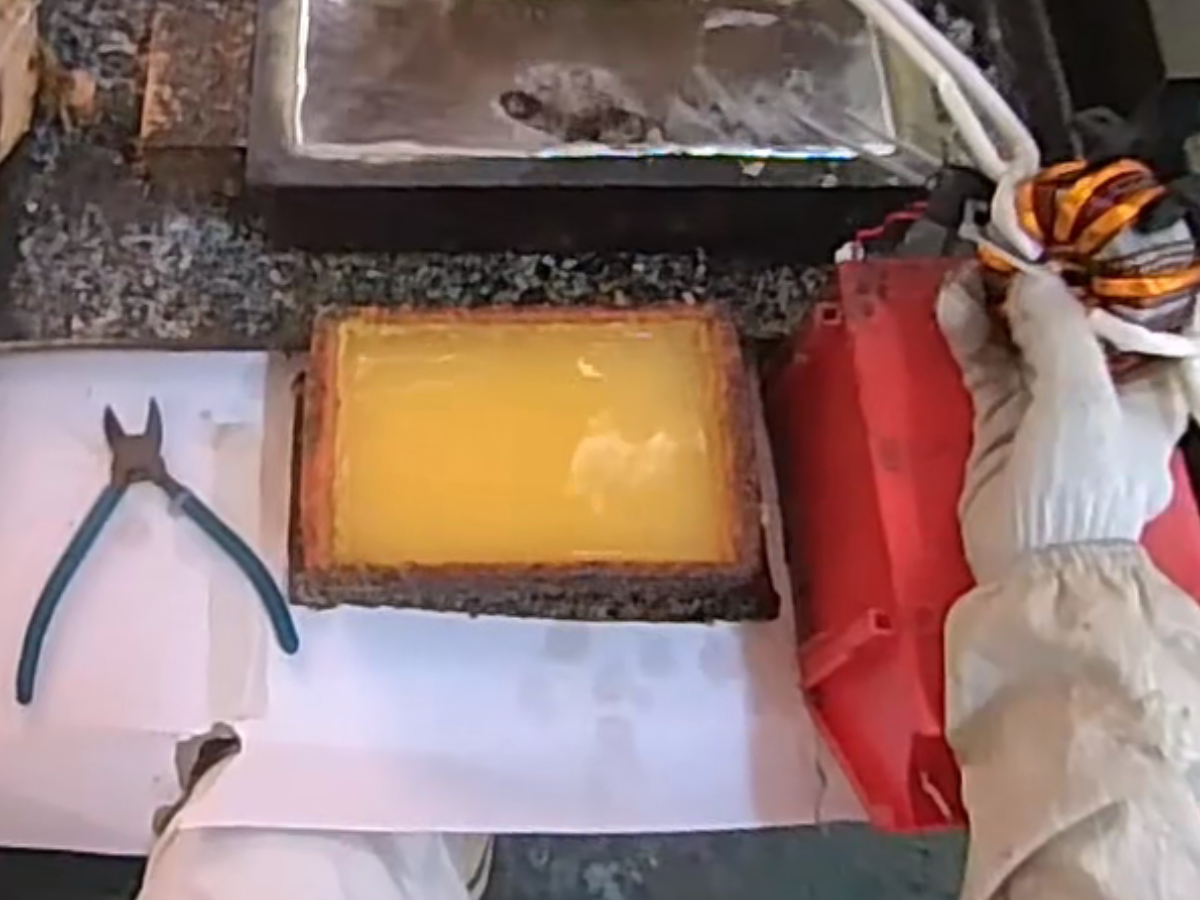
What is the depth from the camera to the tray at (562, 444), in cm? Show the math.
Opposite edges: (295, 463), (762, 463)
Real size parallel to the image plane ≈ 22.3 cm
Size in pixels = 762 − 295 = 467 px
Focal length ≈ 1250 px
Depth = focal length × real size ÷ size in pixels = 1250 × 22.3 ÷ 467 = 59.7 cm
